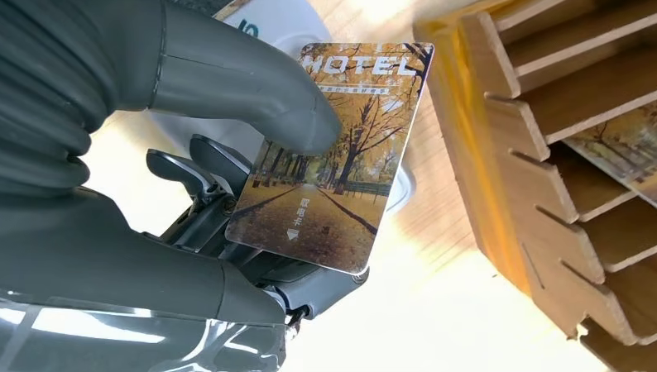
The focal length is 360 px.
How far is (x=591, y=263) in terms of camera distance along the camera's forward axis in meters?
0.13

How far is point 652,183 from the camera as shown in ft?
0.42

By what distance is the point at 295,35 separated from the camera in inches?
6.55

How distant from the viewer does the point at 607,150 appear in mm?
147

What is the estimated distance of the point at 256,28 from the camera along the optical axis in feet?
0.53

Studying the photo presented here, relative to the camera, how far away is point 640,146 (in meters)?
0.14

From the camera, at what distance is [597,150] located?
0.15 meters
